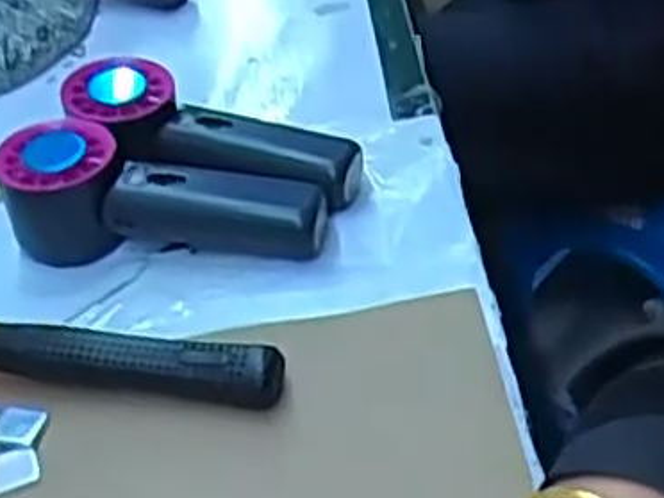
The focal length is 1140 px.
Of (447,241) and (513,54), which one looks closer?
(447,241)

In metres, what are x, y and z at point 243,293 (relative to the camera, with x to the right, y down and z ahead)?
(-0.041, 0.021, 0.544)

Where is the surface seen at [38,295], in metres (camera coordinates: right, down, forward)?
(-0.142, 0.022, 0.566)

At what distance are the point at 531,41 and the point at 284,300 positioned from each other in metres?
0.462

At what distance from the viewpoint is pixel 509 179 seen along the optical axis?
3.300 ft

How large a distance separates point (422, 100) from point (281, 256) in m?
0.152

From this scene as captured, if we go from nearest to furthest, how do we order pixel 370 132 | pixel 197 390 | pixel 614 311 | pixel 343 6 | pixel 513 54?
1. pixel 197 390
2. pixel 370 132
3. pixel 343 6
4. pixel 513 54
5. pixel 614 311

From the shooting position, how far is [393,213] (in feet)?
1.884

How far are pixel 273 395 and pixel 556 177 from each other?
568mm

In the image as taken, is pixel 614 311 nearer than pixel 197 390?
No

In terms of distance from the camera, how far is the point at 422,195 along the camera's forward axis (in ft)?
1.897

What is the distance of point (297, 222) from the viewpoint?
0.546 metres

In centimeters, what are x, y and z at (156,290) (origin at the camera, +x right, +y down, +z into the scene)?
(-8.3, 1.9, 55.1)

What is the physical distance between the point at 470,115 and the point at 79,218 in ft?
1.601

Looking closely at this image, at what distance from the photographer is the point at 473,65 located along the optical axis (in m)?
0.950

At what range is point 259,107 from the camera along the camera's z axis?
675mm

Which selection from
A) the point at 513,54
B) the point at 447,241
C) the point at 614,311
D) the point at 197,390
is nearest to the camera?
the point at 197,390

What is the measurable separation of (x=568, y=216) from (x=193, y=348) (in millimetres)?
602

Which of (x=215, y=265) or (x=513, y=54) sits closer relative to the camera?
(x=215, y=265)

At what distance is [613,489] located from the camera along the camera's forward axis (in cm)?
28.9

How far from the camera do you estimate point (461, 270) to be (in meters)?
0.526

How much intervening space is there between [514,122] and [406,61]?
0.993ft

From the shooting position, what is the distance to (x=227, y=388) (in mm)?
481
